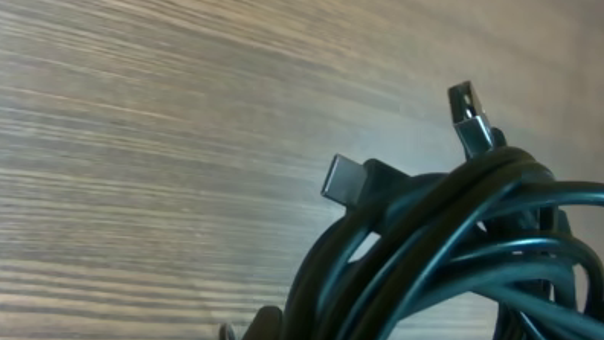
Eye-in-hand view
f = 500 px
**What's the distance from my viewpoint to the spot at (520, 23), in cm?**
It's 36 centimeters away.

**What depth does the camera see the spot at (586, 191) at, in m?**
Roughly 0.10 meters from the viewpoint.

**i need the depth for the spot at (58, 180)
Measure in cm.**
Roughly 22 centimeters from the viewpoint.

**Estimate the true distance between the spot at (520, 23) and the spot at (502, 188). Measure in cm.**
Around 32 centimeters.

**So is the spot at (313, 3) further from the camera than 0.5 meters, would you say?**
nope

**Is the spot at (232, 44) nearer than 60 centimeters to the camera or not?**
yep

